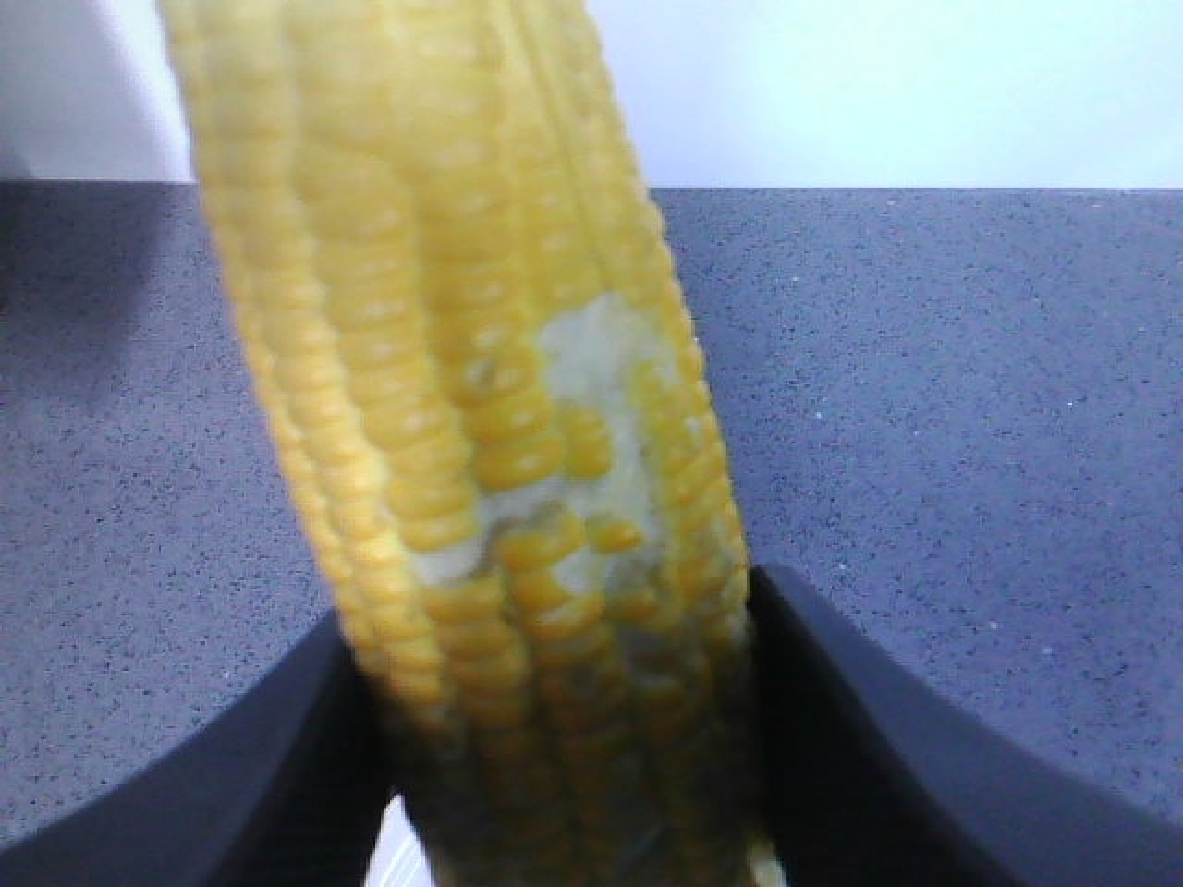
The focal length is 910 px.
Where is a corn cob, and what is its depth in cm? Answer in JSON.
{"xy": [474, 359], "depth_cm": 8.4}
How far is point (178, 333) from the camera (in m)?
0.54
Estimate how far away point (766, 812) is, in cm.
10.9
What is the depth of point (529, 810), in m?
0.10
